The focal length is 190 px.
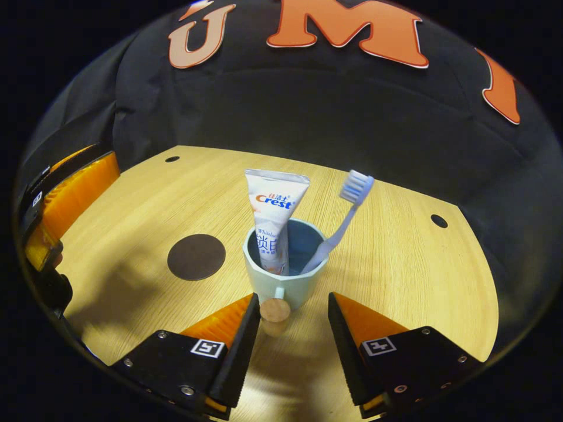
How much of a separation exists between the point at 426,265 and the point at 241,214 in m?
0.346

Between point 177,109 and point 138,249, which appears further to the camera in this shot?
point 177,109

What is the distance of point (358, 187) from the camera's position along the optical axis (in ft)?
0.300

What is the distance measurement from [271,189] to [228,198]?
26.9cm

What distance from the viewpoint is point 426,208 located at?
1.226 feet

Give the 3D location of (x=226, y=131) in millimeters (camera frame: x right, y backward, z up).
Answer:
(-179, -539, 291)

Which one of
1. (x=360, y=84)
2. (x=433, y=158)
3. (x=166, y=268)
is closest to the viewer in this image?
(x=166, y=268)

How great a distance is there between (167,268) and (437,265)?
444 millimetres

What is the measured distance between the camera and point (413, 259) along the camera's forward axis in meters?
0.248

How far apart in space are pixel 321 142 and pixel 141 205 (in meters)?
0.480

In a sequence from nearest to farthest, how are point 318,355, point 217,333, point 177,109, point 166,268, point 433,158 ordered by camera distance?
point 217,333, point 318,355, point 166,268, point 433,158, point 177,109

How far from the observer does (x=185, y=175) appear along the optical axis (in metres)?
0.449

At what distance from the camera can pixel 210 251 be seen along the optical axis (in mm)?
255

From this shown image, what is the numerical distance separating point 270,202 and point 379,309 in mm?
208

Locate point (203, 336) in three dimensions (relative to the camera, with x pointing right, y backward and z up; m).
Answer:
(-0.045, -0.074, -0.078)

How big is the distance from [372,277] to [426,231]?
0.667ft

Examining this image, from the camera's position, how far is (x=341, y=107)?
36.2 centimetres

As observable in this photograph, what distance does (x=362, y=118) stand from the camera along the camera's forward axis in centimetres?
36.2

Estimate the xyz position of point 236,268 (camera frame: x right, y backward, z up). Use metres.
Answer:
(-0.062, -0.235, -0.087)

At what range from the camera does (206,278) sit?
0.218 meters

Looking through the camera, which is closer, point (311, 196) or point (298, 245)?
point (298, 245)

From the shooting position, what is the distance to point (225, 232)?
28.9 centimetres
